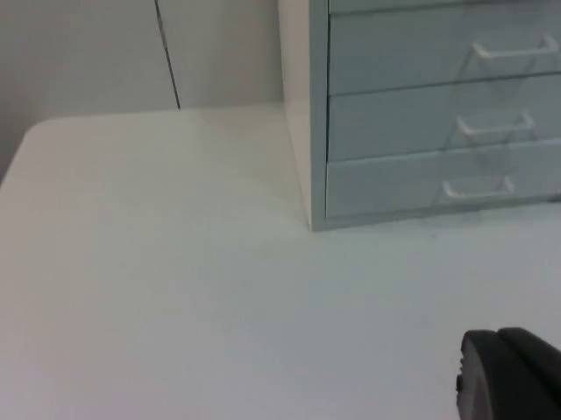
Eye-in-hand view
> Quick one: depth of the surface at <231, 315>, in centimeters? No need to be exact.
51 cm.
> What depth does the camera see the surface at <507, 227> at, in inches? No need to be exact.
23 in.
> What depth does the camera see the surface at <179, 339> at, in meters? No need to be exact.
0.50 m.
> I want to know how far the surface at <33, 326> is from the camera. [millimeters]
512 mm.
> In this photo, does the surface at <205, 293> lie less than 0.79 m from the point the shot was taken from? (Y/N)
Y.
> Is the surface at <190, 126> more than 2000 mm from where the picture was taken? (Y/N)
N.
